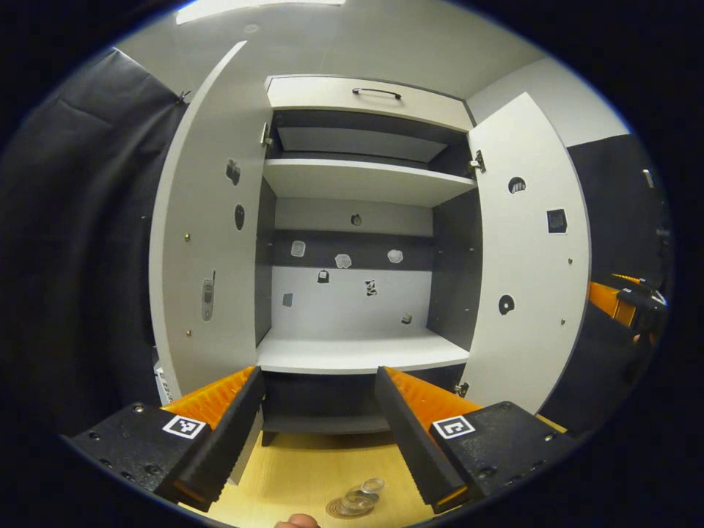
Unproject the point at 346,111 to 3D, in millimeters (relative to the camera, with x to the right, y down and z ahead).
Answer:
(2, -384, 420)

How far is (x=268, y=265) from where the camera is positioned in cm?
57.9

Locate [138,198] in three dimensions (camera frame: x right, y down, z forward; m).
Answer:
(-0.630, -0.235, 0.460)

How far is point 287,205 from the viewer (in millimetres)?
648

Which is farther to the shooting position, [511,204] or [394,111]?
[394,111]

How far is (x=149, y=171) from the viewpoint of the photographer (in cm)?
48.0

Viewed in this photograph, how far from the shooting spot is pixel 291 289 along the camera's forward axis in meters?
0.650

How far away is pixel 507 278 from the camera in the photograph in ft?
1.176

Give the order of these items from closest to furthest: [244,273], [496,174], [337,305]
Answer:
[244,273] → [496,174] → [337,305]

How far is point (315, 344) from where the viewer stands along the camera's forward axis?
20.69 inches

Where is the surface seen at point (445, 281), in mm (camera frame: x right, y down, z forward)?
(258, 54, 607)

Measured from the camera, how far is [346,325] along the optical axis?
26.27 inches

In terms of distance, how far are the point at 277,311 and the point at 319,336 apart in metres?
0.155

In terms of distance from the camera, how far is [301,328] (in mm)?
646

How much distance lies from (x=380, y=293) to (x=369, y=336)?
0.484 feet

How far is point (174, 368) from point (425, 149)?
757 millimetres

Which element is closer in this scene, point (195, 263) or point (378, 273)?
point (195, 263)

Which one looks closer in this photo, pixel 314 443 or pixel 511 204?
pixel 511 204

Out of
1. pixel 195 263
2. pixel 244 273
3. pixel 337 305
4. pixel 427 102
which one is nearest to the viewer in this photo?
pixel 195 263

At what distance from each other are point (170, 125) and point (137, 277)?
652mm

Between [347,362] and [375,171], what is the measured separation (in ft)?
1.459

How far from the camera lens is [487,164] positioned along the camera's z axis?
1.311 ft

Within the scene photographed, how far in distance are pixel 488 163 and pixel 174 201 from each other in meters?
0.535
